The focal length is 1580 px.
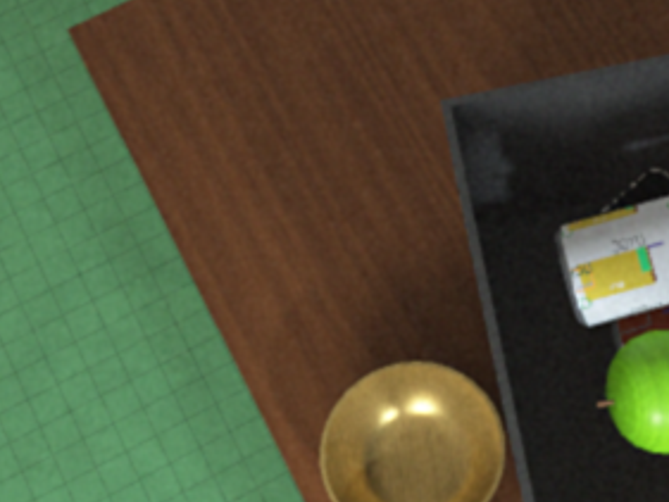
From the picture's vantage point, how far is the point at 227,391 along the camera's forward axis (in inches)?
74.75

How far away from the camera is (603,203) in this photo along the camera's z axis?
120.2 cm

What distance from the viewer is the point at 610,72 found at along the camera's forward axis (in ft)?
3.286

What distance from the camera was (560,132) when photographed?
1.073 meters

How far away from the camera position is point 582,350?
3.820 feet

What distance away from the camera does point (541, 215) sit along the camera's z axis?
3.957 ft
